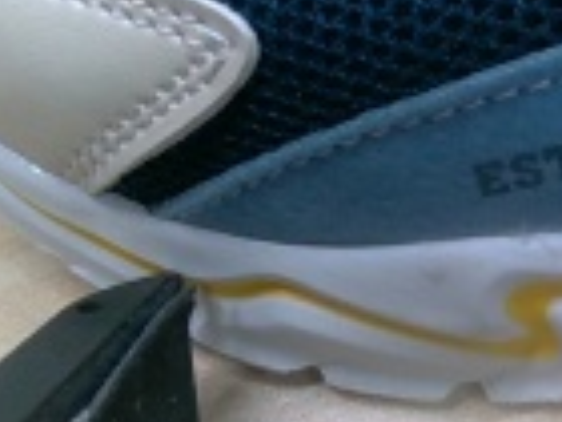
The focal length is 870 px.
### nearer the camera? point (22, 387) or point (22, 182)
point (22, 387)

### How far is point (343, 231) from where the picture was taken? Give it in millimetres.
87 mm

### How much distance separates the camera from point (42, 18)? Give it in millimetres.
86 mm

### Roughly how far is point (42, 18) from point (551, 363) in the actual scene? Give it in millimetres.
62 mm

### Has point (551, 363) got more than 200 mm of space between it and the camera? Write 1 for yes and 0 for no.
0

